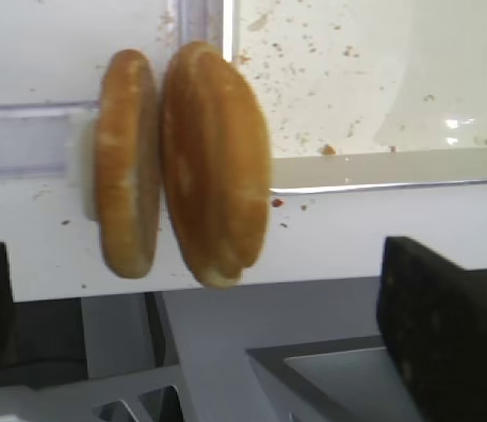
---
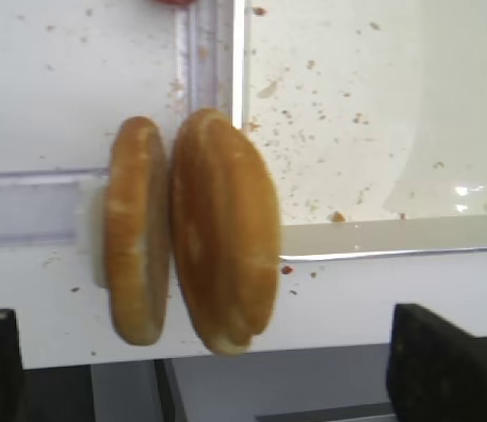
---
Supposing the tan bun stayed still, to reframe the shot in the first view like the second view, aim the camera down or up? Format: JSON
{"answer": "up"}
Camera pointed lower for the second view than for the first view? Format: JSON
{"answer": "no"}
